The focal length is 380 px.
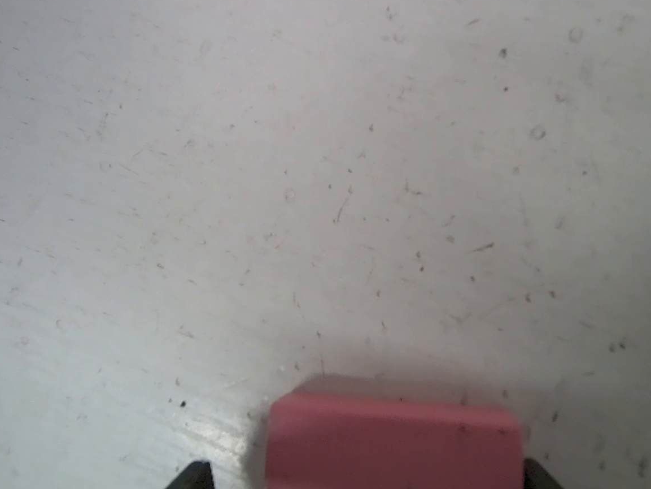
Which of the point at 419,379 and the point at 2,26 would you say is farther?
the point at 2,26

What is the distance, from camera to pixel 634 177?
0.095m

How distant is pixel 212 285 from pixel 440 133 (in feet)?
0.261

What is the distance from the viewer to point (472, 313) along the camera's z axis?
0.100 meters

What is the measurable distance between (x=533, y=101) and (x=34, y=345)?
0.551 feet

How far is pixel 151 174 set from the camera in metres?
0.129

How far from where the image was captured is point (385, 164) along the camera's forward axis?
11.1cm

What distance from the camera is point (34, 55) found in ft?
0.486

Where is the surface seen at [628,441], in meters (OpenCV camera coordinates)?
(0.076, 0.046, 0.086)

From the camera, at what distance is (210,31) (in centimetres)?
13.2

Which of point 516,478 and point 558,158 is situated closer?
point 516,478

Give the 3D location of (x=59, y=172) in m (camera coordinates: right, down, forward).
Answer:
(-0.088, -0.022, 0.138)

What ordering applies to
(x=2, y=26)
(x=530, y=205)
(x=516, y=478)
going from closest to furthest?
(x=516, y=478) < (x=530, y=205) < (x=2, y=26)

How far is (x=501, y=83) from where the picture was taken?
0.107 metres

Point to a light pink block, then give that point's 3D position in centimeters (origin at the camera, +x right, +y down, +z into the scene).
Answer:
[394, 481], at (1.7, 5.2, 8.5)

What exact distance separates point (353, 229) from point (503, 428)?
0.201ft

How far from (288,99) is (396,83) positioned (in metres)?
0.034

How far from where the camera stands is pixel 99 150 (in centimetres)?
13.5
